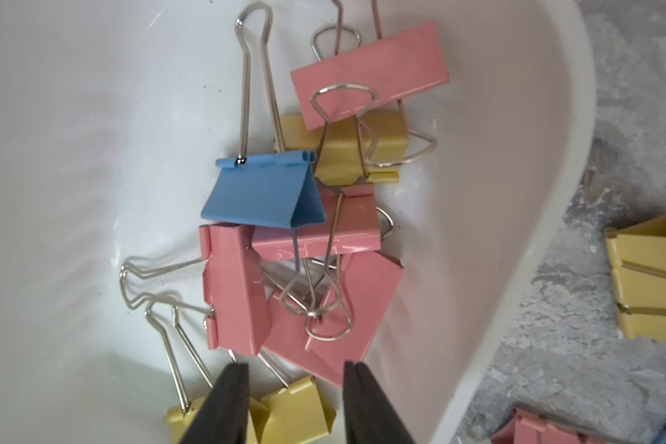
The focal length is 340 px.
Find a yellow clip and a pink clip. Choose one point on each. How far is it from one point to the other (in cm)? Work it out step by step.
Yellow clip: pixel (300, 422), depth ≈ 17.4 cm
Pink clip: pixel (231, 273), depth ≈ 14.2 cm
Difference in the image plane ≈ 8.3 cm
Depth difference = 17.4 - 14.2 = 3.2 cm
Total distance = √(difference in the image plane² + depth difference²) = √(8.3² + 3.2²) = 8.9 cm
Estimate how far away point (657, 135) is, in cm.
14.2
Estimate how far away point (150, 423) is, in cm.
18.7
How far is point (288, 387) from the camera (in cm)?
18.0
